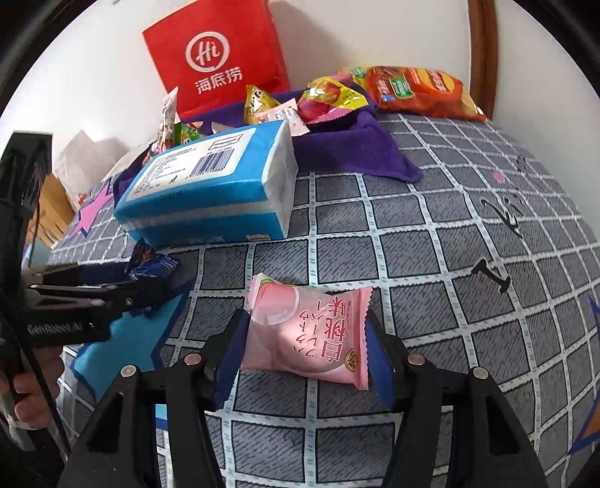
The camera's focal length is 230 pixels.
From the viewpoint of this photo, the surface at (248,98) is 0.258 m away.
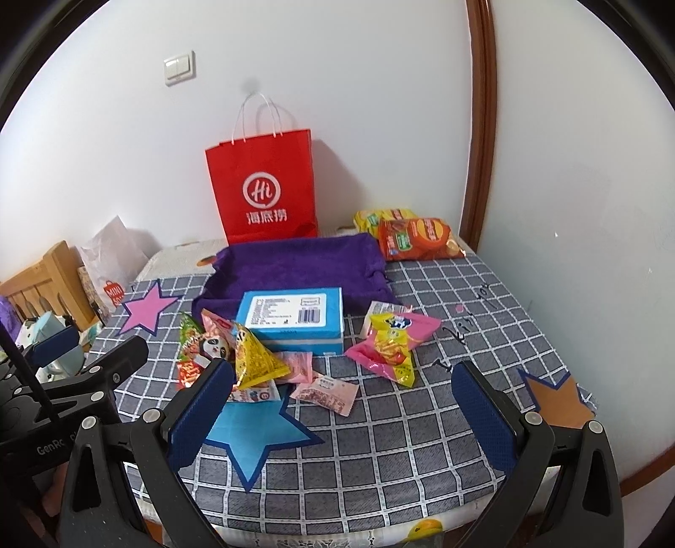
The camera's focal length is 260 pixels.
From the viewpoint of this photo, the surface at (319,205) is 0.685 m away.
